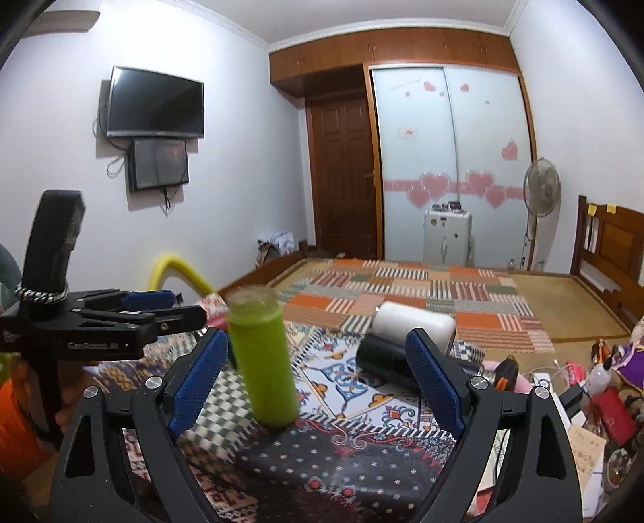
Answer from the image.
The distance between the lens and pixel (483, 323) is 0.74 m.
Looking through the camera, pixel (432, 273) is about 1.24 m away.
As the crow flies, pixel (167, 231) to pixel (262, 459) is 1.44 m.
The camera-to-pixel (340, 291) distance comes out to 1.13 m.
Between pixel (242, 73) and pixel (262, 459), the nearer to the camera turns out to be pixel (262, 459).
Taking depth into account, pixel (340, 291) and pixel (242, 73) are 2.10 m apart.
